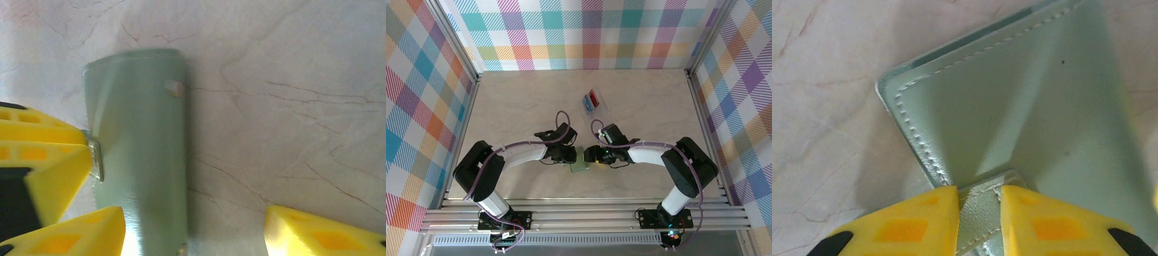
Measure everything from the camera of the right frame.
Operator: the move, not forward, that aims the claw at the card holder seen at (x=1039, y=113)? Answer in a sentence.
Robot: Relative to where the gripper currently aims, the card holder seen at (x=1039, y=113) lies 2.1 cm to the right and 2.2 cm up.
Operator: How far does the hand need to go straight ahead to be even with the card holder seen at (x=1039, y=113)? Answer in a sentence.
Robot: The approach-axis offset between the TCP and the card holder seen at (x=1039, y=113) is 1.8 cm.
